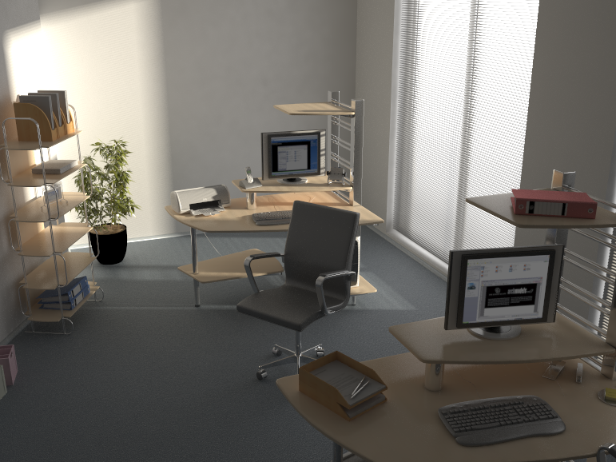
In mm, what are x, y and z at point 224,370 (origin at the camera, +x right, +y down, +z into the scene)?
(-551, 916, 4645)

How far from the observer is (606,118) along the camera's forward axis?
4.14 meters

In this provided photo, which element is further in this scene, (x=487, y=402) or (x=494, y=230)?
(x=494, y=230)

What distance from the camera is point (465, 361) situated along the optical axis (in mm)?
2989

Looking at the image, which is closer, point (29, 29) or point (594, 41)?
point (594, 41)

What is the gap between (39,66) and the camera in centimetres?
539

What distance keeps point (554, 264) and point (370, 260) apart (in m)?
3.42

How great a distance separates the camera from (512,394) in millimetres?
3033

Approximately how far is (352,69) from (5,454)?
4.95 m

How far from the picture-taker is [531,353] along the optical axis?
120 inches

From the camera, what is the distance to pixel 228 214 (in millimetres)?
5405

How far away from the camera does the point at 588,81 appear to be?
424 centimetres

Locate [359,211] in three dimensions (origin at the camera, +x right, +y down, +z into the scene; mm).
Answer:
(395, -151, 5480)

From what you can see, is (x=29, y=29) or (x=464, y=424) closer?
(x=464, y=424)

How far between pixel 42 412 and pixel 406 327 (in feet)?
7.57

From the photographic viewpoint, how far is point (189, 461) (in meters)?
3.76

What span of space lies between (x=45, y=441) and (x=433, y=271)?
3.53m

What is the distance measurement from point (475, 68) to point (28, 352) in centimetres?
385

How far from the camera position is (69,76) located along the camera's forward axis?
632cm

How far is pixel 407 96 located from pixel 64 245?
3.28 m

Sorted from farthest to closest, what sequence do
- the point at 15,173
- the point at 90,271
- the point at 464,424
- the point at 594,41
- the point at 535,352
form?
1. the point at 90,271
2. the point at 15,173
3. the point at 594,41
4. the point at 535,352
5. the point at 464,424

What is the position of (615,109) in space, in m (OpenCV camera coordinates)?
(1.76, -0.70, 4.07)

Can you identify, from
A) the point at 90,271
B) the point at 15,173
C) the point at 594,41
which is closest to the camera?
the point at 594,41
